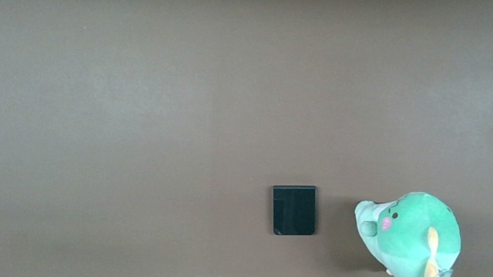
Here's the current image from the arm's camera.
> To crop the black phone out of this picture while leaving the green plush dinosaur in, which edge, left or right, should the crop come from?
left
> Using clock directions with 12 straight ahead, is the green plush dinosaur nearer 3 o'clock or 9 o'clock for someone behind the camera facing the same way?
3 o'clock
